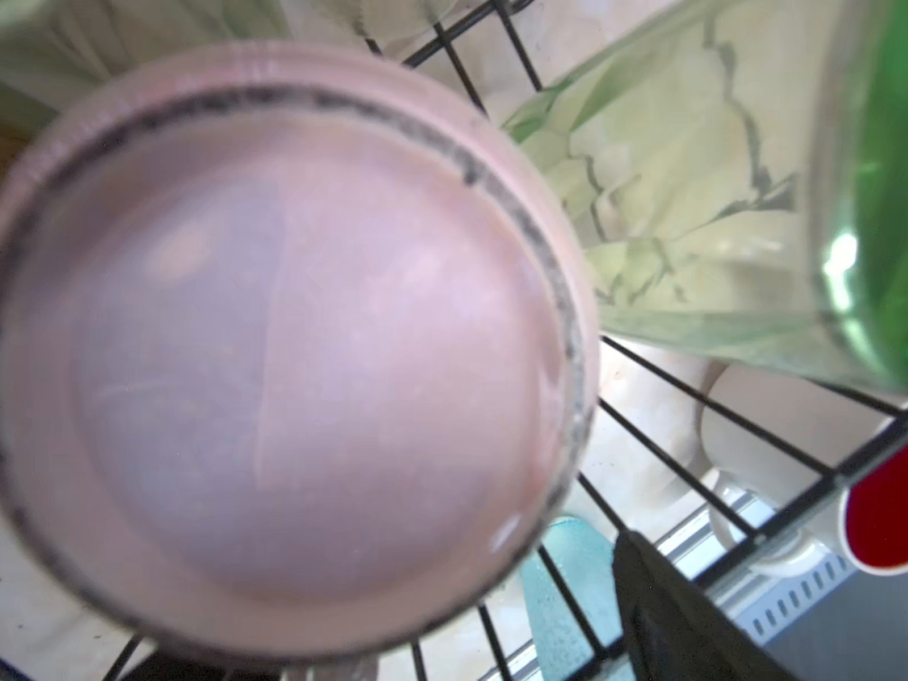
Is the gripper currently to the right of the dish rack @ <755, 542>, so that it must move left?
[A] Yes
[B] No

[B] No

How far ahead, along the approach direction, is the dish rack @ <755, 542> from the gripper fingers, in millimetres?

6 mm

